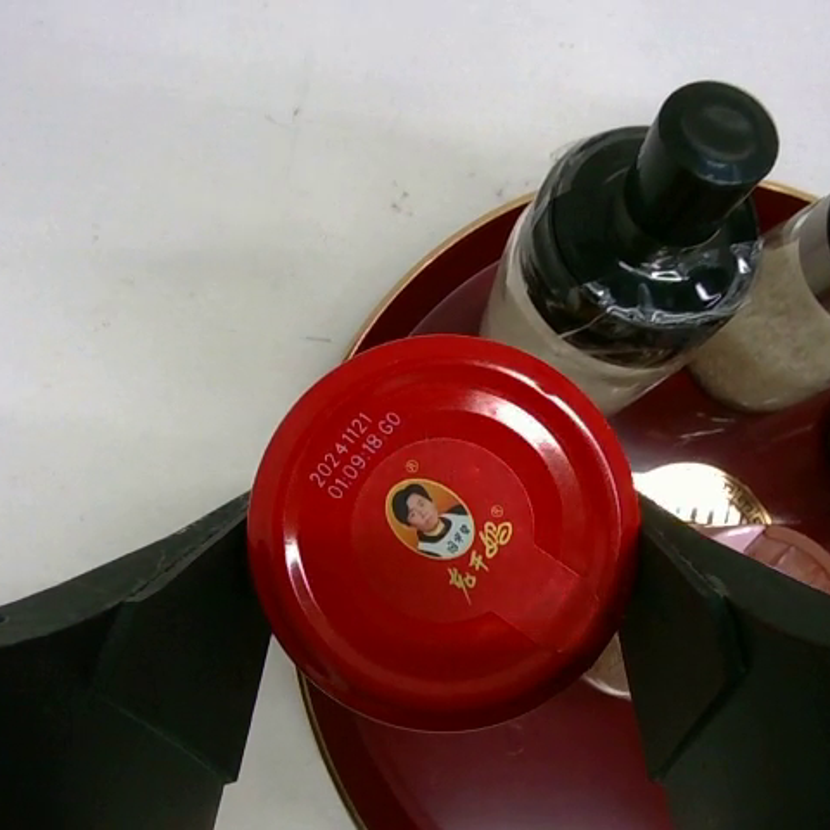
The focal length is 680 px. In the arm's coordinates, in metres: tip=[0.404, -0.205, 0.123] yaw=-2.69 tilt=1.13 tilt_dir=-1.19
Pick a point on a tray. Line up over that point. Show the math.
Tray: at (561, 768)
Going straight down, the gripper lands at: (444, 499)
Gap right in the image: about 0.055 m
Gap up in the image: about -0.082 m
Image right, in the arm's axes = (cos(yaw), sin(yaw)) = (cos(-2.69), sin(-2.69)) = (-0.900, -0.436)
Image up, in the arm's axes = (-sin(yaw), cos(yaw)) = (0.436, -0.900)
Move = gap right * image right + gap up * image up = 0.055 * (-0.900, -0.436) + (-0.082) * (0.436, -0.900) = (-0.085, 0.050) m
Target = tip + move = (0.404, -0.205) + (-0.085, 0.050) = (0.319, -0.155) m
Length of the move = sqrt((-0.085)^2 + 0.050^2) = 0.099 m
Lined up before moving (within 0.02 m)? 0.099 >= 0.02, so no
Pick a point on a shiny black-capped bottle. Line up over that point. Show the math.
Shiny black-capped bottle: at (630, 255)
Going straight down, the gripper lands at: (444, 499)
Gap right in the image: about 0.041 m
Gap up in the image: about 0.056 m
Image right, in the arm's axes = (cos(yaw), sin(yaw)) = (cos(-2.69), sin(-2.69)) = (-0.900, -0.436)
Image up, in the arm's axes = (-sin(yaw), cos(yaw)) = (0.436, -0.900)
Move = gap right * image right + gap up * image up = 0.041 * (-0.900, -0.436) + 0.056 * (0.436, -0.900) = (-0.012, -0.068) m
Target = tip + move = (0.404, -0.205) + (-0.012, -0.068) = (0.392, -0.273) m
Length of the move = sqrt((-0.012)^2 + (-0.068)^2) = 0.069 m
Lined up before moving (within 0.02 m)? 0.069 >= 0.02, so no
